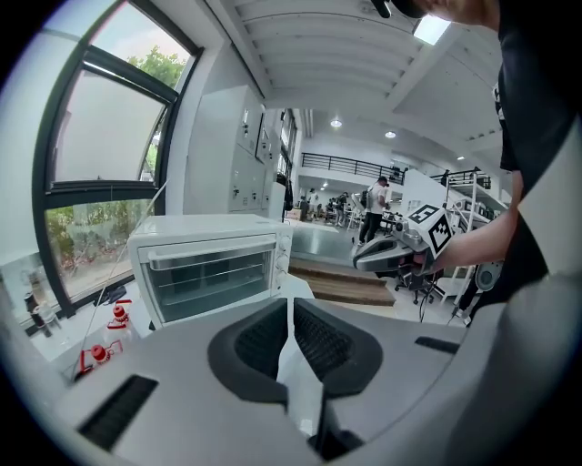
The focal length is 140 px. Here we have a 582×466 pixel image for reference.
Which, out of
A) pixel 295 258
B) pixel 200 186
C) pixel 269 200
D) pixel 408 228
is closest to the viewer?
pixel 408 228

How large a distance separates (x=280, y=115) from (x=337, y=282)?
3.761 meters

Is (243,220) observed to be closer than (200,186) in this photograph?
Yes

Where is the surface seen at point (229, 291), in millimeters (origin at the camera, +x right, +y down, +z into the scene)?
(-189, 193, 388)

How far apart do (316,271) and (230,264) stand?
169.0cm

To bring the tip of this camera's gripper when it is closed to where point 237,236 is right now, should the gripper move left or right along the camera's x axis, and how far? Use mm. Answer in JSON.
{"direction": "left", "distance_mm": 142}

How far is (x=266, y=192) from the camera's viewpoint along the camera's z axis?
1.524 meters

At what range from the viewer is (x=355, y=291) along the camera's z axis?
63.98 inches

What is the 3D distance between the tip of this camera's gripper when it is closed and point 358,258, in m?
0.182

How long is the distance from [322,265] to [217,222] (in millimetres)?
1937

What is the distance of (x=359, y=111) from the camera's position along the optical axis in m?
1.721

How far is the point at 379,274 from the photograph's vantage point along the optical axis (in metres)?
0.250

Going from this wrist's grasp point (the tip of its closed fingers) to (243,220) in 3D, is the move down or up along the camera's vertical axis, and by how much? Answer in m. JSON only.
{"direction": "up", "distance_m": 0.084}

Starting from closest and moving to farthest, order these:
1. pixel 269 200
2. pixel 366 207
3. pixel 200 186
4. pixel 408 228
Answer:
pixel 408 228, pixel 200 186, pixel 269 200, pixel 366 207

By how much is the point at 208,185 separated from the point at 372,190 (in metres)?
3.088

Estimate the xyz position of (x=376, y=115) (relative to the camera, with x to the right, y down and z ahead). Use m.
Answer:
(1.426, -1.914, 1.674)

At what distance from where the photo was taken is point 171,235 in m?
0.228

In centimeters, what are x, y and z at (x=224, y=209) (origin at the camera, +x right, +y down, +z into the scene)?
(-44.1, -13.4, 86.2)

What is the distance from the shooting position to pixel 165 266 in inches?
9.33

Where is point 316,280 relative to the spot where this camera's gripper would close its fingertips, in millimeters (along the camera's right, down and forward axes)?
(360, 654, 1718)

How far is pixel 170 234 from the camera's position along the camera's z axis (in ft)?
0.743

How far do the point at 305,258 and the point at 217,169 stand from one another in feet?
5.958

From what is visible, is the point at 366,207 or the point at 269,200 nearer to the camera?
the point at 269,200

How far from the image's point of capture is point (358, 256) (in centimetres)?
24.8

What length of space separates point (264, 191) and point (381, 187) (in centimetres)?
264.8

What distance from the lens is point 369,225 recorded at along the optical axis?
2925 millimetres

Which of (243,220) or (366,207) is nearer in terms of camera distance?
(243,220)
